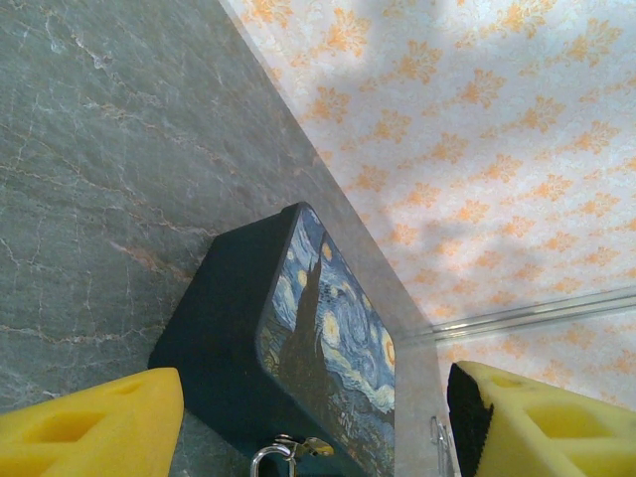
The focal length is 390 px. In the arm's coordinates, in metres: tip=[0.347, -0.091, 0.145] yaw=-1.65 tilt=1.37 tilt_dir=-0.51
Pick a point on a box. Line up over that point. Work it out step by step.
Box: at (328, 338)
Going straight down, the gripper lands: left of the picture
Gap right in the picture: about 0.119 m
Gap up in the picture: about 0.068 m
Picture right, in the arm's axes = (cos(yaw), sin(yaw)) = (cos(-1.65), sin(-1.65)) = (-0.079, -0.997)
Picture up, in the arm's axes = (-sin(yaw), cos(yaw)) = (0.997, -0.079)
Move = gap right * picture right + gap up * picture up = 0.119 * (-0.079, -0.997) + 0.068 * (0.997, -0.079) = (0.058, -0.124) m
Target = tip + move = (0.347, -0.091) + (0.058, -0.124) = (0.405, -0.215) m
Length of the move = sqrt(0.058^2 + (-0.124)^2) = 0.137 m
Already lined up (within 0.02 m)? 0.137 >= 0.02, so no
